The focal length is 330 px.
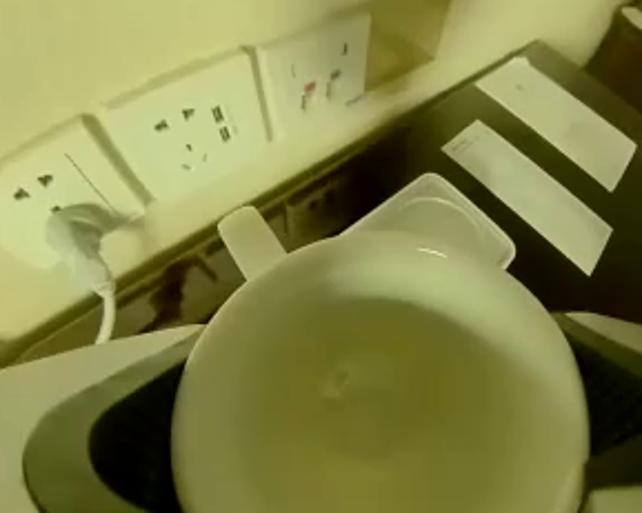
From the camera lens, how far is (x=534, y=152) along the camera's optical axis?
31.1 cm

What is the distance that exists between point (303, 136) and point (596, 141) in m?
0.361

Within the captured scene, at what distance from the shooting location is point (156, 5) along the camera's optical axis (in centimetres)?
12.7

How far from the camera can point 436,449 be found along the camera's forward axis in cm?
9.7

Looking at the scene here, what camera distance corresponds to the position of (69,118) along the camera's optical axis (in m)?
0.149

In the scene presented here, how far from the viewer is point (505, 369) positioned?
89 mm

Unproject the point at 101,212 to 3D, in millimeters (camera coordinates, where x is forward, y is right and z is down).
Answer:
(206, -144, -22)

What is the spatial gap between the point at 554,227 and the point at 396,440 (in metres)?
0.275

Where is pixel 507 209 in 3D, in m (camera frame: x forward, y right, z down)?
(0.287, 0.176, -0.037)

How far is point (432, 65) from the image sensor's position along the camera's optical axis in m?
0.297

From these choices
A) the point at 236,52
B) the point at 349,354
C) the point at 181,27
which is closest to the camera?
the point at 349,354

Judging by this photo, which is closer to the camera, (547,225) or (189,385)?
(189,385)

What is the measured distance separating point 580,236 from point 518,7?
0.988ft

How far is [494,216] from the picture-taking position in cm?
28.5

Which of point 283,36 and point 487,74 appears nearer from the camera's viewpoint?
point 283,36

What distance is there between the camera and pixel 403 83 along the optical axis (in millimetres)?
293

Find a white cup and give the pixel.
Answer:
(376, 483)

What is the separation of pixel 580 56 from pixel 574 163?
76.4cm
